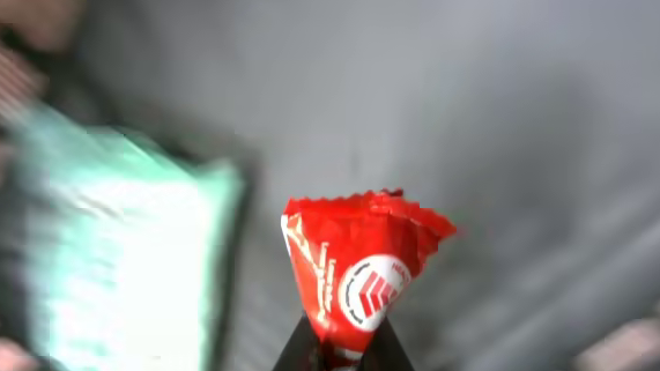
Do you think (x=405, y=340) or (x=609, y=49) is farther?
(x=405, y=340)

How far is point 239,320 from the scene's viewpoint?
0.555 ft

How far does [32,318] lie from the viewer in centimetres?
18.2

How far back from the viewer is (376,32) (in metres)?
0.12

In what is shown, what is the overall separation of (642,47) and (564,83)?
23 mm

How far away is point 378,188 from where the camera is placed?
0.14 metres

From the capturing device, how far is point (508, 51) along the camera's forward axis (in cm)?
11.6

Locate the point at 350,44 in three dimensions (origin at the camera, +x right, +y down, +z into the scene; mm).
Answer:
(7, -47, 125)

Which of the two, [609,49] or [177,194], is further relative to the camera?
[177,194]

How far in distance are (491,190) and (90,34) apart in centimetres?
15.6

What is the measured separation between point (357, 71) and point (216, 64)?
0.165 feet

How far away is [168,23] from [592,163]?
153 mm

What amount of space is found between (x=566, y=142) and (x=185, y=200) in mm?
139

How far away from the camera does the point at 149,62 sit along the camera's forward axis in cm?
14.0

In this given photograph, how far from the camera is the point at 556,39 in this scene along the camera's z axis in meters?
0.11

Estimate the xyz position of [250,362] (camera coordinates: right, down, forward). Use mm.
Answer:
(-37, 83, 176)

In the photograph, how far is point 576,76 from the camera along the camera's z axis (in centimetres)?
11.4

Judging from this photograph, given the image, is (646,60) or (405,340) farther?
(405,340)

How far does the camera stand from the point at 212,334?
0.17 metres

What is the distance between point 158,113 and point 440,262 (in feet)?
0.40

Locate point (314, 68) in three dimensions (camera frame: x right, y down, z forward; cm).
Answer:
(-0.5, -4.0, 13.0)
